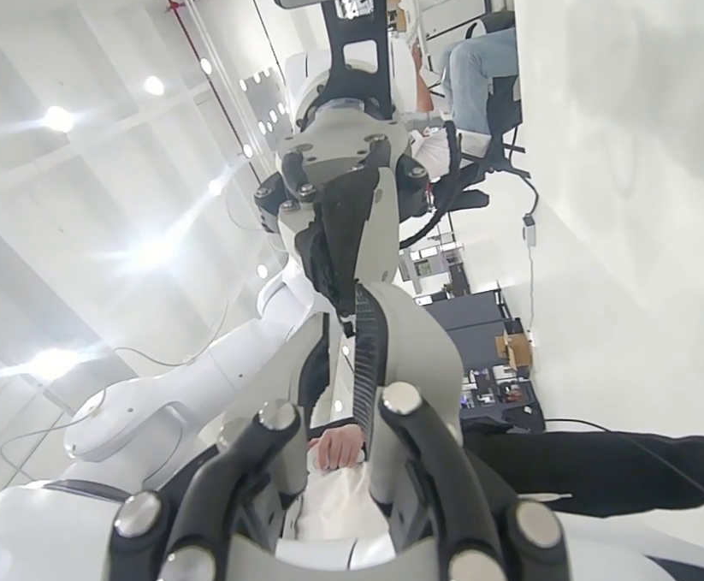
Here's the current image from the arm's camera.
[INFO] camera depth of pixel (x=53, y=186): 421cm
